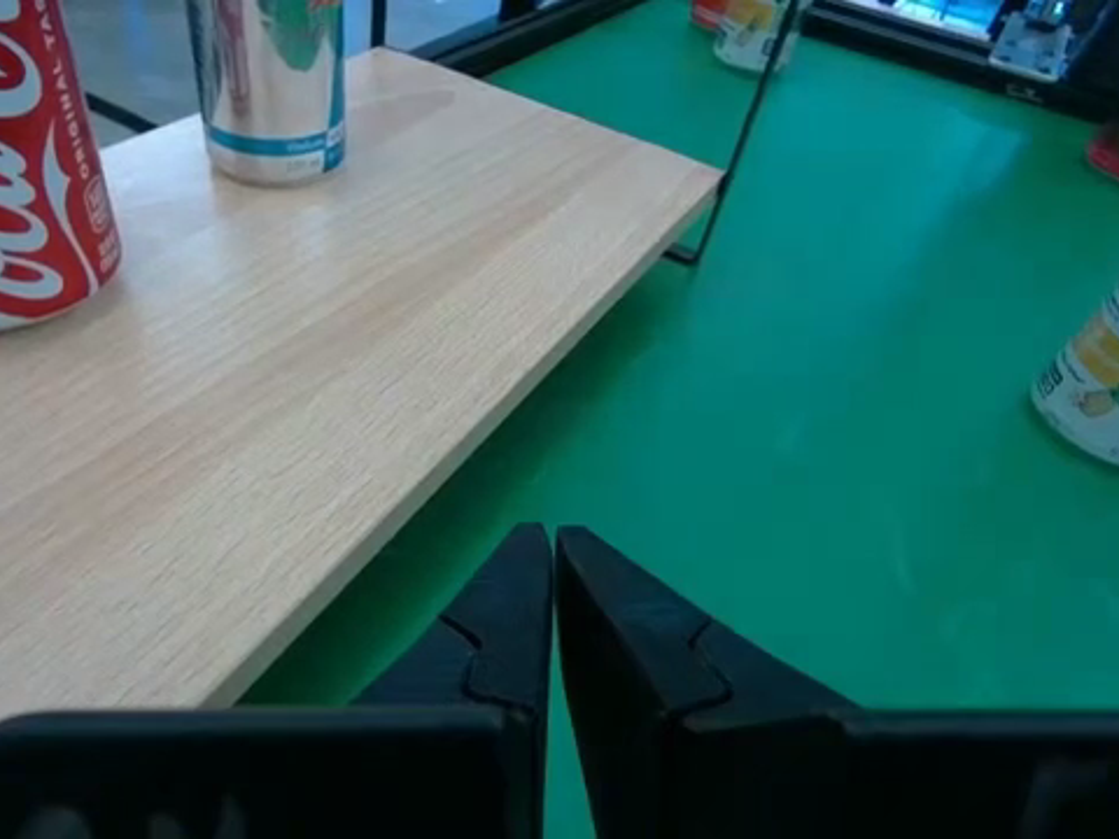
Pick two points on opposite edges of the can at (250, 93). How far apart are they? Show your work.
Actual size ≈ 5.1 cm
Edges: (199, 93), (343, 93)
Size in the image = 343 − 199 = 144 px
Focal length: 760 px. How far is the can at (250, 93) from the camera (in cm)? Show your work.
Distance from the camera = focal length × actual size / size in the image = 760 × 5.1 / 144 = 26.9 cm
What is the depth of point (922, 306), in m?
0.378
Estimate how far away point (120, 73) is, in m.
2.180
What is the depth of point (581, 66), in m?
0.542
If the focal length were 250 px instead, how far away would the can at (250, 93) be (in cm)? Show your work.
Distance from the camera = focal length × actual size / size in the image = 250 × 5.1 / 144 = 8.9 cm
